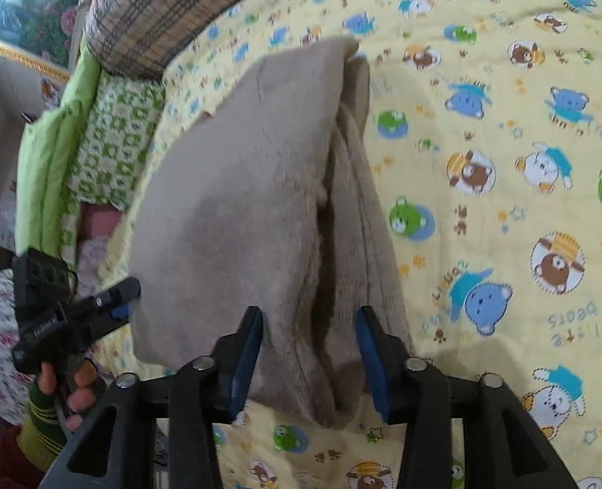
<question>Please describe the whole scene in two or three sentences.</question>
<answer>A folded grey-brown cloth lies on a yellow sheet printed with cartoon animals, with two black gripper fingers reaching in from the bottom of the view. Pillows and green fabric are at the upper left. At the left edge, a person's hand holds another black device.</answer>
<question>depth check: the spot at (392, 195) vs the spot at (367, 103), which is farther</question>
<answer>That's the spot at (367, 103).</answer>
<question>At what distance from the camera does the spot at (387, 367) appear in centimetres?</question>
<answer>I'd estimate 7.5 cm.</answer>
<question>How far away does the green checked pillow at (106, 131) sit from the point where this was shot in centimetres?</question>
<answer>Maybe 49.5 cm.</answer>
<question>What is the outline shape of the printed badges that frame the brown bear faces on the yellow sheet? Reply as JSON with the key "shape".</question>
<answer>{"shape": "round"}</answer>
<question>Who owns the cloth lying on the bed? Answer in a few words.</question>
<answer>Can't tell from the photo.</answer>
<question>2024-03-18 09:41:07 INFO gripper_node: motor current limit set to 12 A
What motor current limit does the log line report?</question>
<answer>The log line reports a motor current limit of 12 A.</answer>
